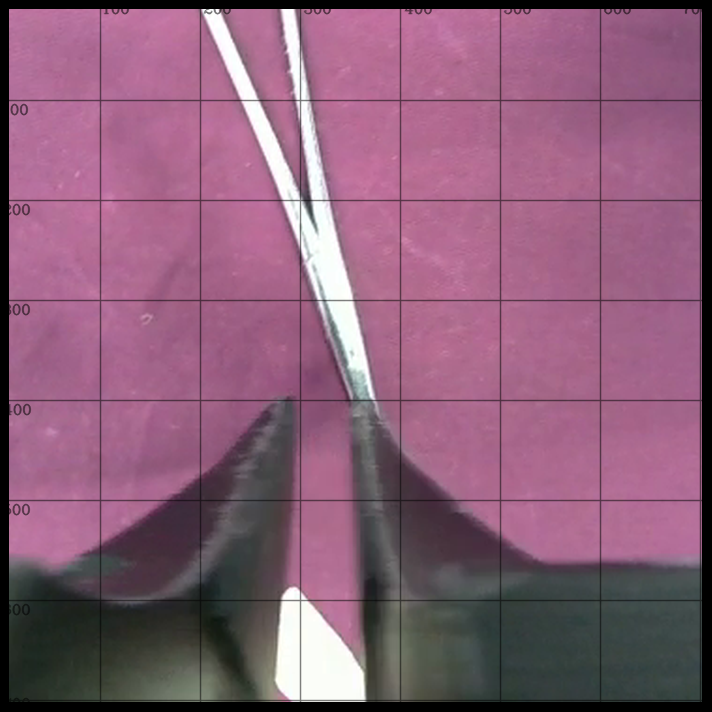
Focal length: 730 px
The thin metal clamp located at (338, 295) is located 0.03 m from the end effector's fingertips.
